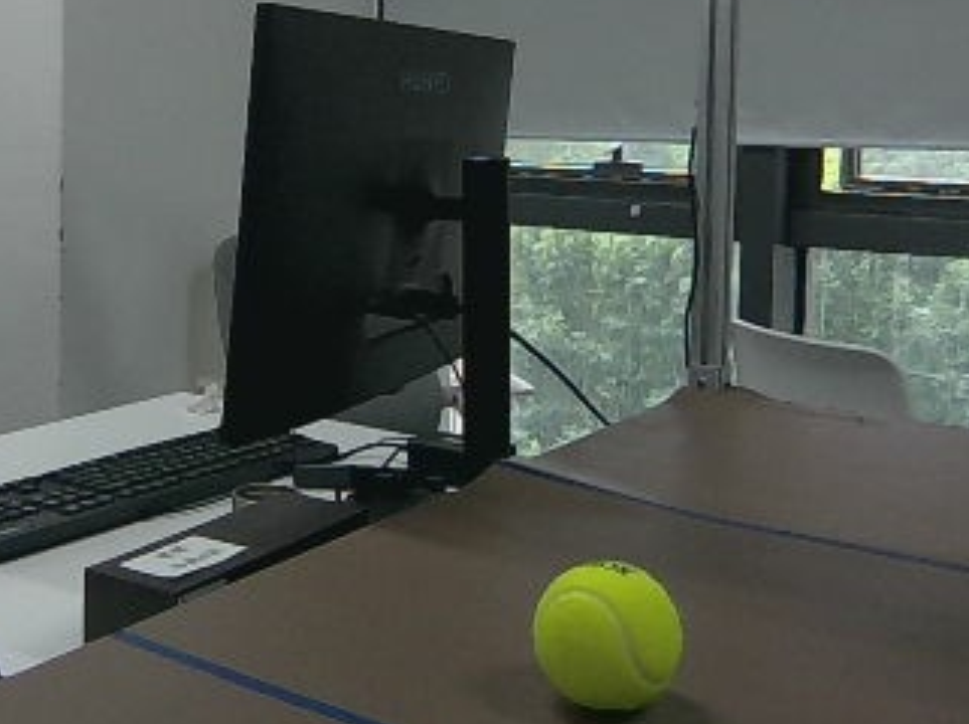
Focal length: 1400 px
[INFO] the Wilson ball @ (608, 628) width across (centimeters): 6.9
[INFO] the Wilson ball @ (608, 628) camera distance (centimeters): 63.3
